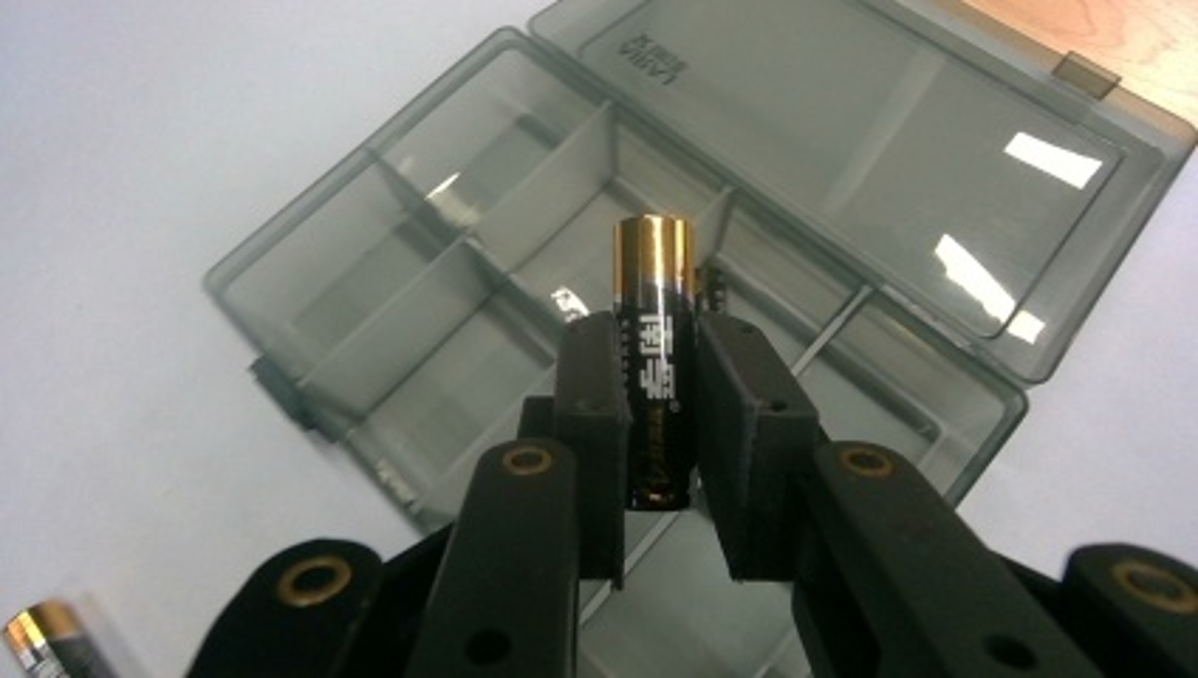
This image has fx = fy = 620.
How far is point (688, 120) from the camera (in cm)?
22.9
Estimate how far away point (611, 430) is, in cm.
7.6
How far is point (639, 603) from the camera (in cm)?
18.2
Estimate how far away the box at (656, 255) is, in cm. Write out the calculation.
Physical size ≈ 29.8 cm
Edges: (210, 278), (1135, 232)
Size in the image = √((1135 − 210)² + (278 − 232)²) = 926 px
Depth = focal length × physical size ÷ size in the image = 620 × 29.8 ÷ 926 = 20.0 cm
